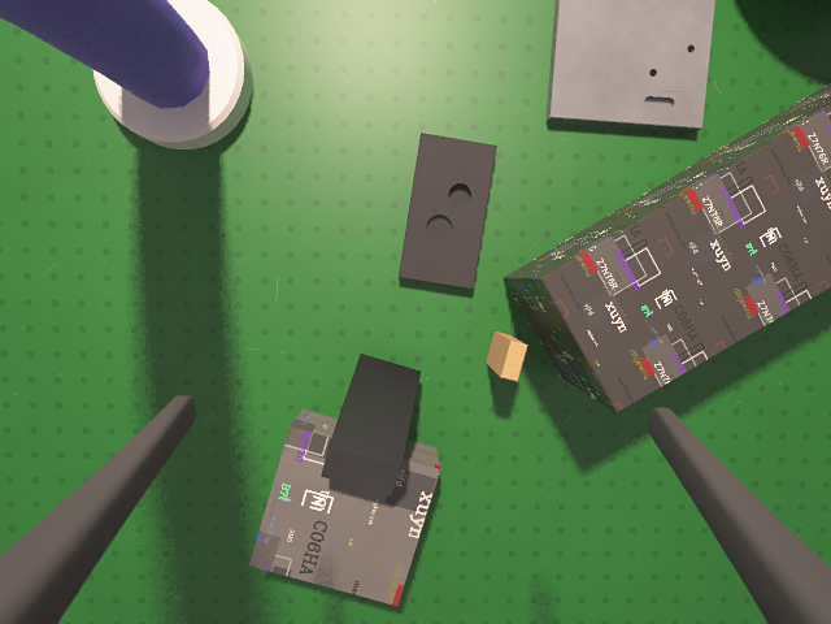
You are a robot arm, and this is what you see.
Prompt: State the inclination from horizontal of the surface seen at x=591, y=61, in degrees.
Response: Around 0°

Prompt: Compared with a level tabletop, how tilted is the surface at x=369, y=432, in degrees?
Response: Around 55°

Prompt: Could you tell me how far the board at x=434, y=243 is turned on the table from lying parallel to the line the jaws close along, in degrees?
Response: Around 82°

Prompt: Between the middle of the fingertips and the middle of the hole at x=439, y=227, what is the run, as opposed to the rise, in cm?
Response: Around 6.6 centimetres

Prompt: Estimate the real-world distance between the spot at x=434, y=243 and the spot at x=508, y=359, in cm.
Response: Around 8.8 centimetres

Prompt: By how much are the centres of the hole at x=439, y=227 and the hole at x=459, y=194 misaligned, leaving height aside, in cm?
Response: Around 2.5 centimetres

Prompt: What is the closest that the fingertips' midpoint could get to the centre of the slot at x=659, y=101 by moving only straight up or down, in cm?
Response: Around 21.4 centimetres

